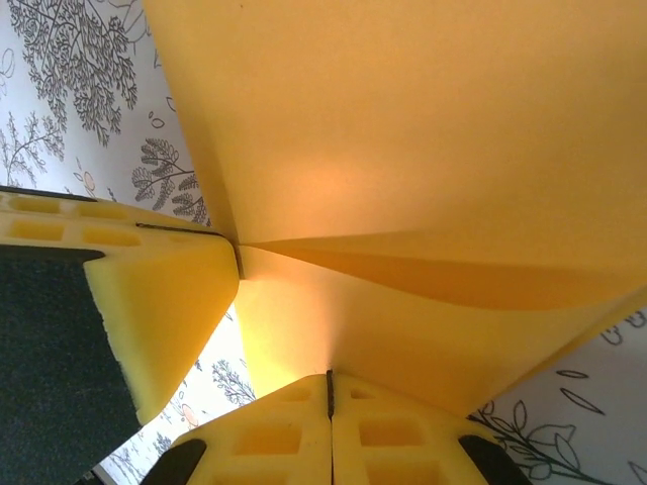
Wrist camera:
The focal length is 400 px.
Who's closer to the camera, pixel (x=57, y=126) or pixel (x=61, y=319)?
pixel (x=61, y=319)
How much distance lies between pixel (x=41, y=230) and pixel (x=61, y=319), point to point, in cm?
2.1
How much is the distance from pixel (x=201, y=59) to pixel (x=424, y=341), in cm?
7.3
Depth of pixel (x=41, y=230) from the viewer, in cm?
7.3
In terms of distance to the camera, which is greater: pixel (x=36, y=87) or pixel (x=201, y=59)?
pixel (x=36, y=87)
